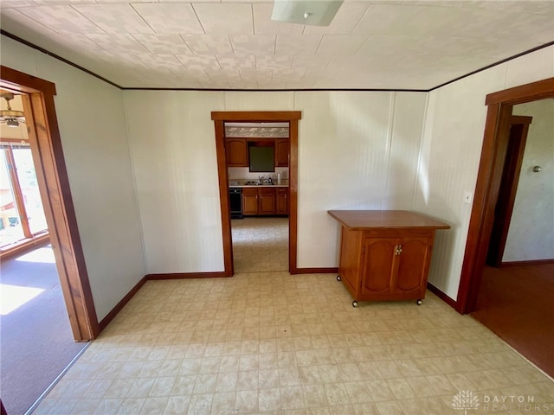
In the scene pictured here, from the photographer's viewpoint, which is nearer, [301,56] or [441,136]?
[301,56]

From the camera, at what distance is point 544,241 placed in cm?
312

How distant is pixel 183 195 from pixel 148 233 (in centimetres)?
66

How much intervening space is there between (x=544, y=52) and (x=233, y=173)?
568 cm

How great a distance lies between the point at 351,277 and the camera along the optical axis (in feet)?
7.98

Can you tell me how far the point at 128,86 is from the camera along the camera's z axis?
7.80 ft

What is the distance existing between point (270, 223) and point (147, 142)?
345 cm

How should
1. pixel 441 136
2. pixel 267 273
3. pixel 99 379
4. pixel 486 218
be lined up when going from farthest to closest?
pixel 267 273 → pixel 441 136 → pixel 486 218 → pixel 99 379

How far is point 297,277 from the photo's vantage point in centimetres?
295

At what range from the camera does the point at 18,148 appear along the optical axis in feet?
13.1

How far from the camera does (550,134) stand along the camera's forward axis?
2.83m

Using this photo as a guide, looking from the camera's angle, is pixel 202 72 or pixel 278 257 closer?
pixel 202 72

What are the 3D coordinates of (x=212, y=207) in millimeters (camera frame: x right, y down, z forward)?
(-810, -5, 2775)

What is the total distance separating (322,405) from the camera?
4.54 feet

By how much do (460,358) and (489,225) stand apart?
1.18 meters

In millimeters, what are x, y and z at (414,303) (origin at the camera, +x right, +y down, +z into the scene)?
(1472, 1036, 2371)

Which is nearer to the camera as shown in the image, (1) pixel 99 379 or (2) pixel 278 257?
(1) pixel 99 379

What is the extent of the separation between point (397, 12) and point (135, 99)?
2.57 meters

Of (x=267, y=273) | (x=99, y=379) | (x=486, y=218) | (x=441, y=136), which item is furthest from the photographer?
(x=267, y=273)

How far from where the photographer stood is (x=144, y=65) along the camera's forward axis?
1.87 metres

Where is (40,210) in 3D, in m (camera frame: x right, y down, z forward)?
(-4.84, 0.06, 4.52)

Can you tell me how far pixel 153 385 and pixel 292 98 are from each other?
290 cm

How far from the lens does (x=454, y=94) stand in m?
2.25
